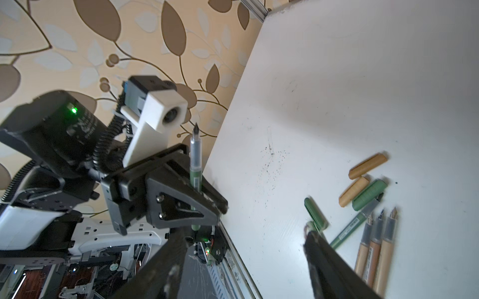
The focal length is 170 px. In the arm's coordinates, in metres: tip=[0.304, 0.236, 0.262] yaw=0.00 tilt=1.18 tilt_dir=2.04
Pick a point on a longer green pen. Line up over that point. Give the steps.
Longer green pen: at (361, 216)
Spot straight below the gripper: (370, 240)
Error right in the image ≈ -0.002 m
Error up in the image ≈ 0.031 m
Image right, in the arm's axes = (cos(yaw), sin(yaw)) = (cos(0.00), sin(0.00)) = (1.000, 0.000)
Image up, in the arm's axes = (-sin(yaw), cos(yaw)) = (0.000, 1.000)
Move = error right × image right + error up × image up = -0.002 × (1.000, 0.000) + 0.031 × (0.000, 1.000) = (-0.002, 0.031) m
Goal = tip + move = (0.304, 0.236) + (-0.002, 0.031) = (0.302, 0.267) m
Length of the move = √((-0.002)² + 0.031²) = 0.031 m
Lined up to begin with (within 0.02 m)? 0.031 ≥ 0.02, so no
